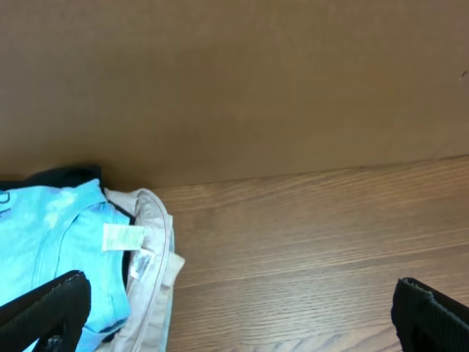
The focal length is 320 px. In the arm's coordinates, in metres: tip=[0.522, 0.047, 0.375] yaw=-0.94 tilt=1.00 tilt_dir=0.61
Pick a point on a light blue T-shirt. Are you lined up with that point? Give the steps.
Light blue T-shirt: pixel (15, 236)
Spot straight below the gripper: (228, 348)
Error right in the picture ≈ -0.222 m
Error up in the picture ≈ 0.090 m
Picture right, in the arm's axes = (cos(yaw), sin(yaw)) = (cos(-0.94), sin(-0.94)) = (0.590, -0.808)
Picture up, in the arm's axes = (-sin(yaw), cos(yaw)) = (0.808, 0.590)
Move = error right · picture right + error up · picture up = -0.222 · (0.590, -0.808) + 0.090 · (0.808, 0.590) = (-0.058, 0.232) m
Goal = tip + move = (0.522, 0.047) + (-0.058, 0.232) = (0.464, 0.279) m
Length of the move = √((-0.058)² + 0.232²) = 0.239 m
Lined up (within 0.02 m)? 0.239 ≥ 0.02, so no
